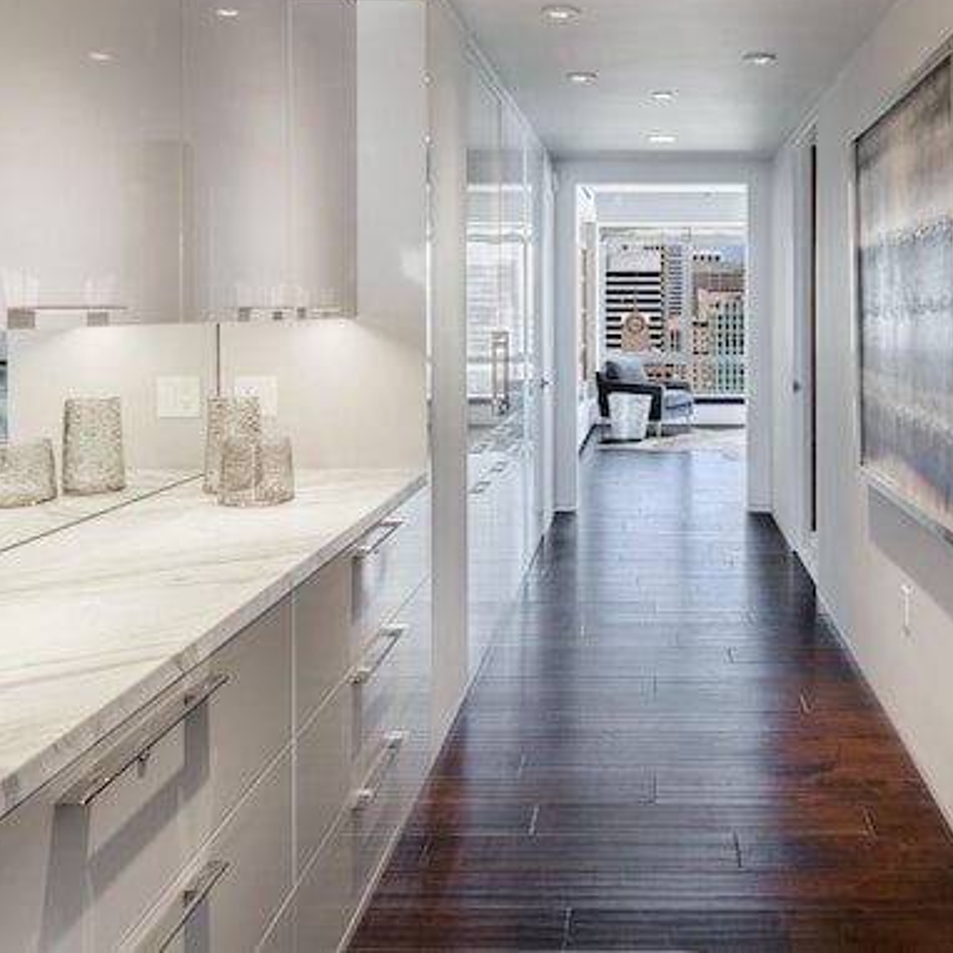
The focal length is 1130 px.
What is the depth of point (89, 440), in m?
2.43
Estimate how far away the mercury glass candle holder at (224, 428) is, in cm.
267.2
